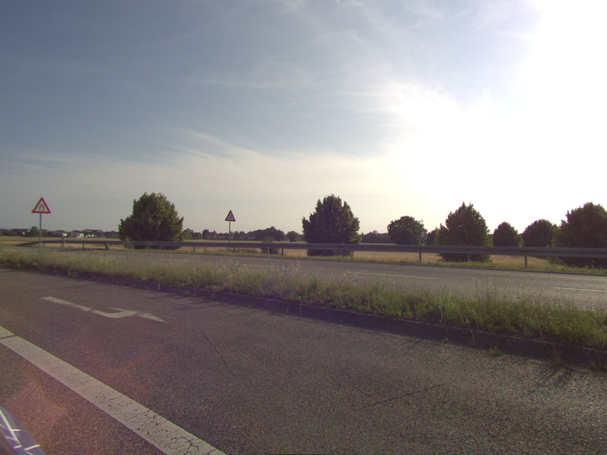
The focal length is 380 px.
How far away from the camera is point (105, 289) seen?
32.5ft

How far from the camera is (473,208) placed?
3254 cm

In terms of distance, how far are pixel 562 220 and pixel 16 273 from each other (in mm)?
43178

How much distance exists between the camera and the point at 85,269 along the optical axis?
42.0ft

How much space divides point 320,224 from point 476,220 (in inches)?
533

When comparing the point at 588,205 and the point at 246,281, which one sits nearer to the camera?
the point at 246,281

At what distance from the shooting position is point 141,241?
34.6 m

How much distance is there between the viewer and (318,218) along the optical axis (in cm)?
3076

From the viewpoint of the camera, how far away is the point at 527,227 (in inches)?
3074

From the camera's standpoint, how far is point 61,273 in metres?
13.5

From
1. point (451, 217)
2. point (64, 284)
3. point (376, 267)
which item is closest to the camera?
point (64, 284)

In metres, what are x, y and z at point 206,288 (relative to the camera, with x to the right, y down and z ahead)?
(-2.22, 1.37, 8.72)

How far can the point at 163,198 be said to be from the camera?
3689 centimetres

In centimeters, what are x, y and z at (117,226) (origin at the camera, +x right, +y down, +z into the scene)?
(-1770, -5, 3584)

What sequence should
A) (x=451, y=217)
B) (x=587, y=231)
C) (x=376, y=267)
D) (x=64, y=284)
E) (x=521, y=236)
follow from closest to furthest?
(x=64, y=284)
(x=376, y=267)
(x=451, y=217)
(x=587, y=231)
(x=521, y=236)

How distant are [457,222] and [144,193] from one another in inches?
1132

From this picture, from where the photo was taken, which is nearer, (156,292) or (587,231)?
(156,292)

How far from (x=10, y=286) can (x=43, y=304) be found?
434 centimetres

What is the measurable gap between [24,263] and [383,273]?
15150 mm

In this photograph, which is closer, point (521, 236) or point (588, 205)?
point (588, 205)

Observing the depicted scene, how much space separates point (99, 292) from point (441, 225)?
29.6 m

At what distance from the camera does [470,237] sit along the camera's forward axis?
3092 cm

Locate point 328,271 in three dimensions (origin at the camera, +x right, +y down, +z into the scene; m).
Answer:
(0.90, 1.54, 13.69)
